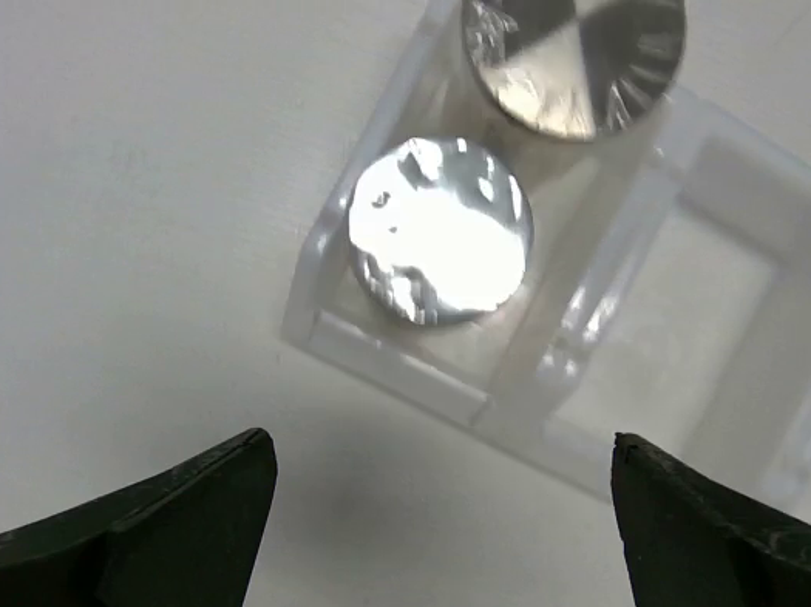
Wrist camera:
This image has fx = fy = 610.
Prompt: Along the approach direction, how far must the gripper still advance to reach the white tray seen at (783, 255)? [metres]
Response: 0.180 metres.

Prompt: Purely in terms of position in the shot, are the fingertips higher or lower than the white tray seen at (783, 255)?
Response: Lower.

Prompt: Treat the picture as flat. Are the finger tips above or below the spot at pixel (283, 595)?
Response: Above.

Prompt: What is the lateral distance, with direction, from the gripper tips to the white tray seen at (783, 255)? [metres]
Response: 0.180 metres to the right.

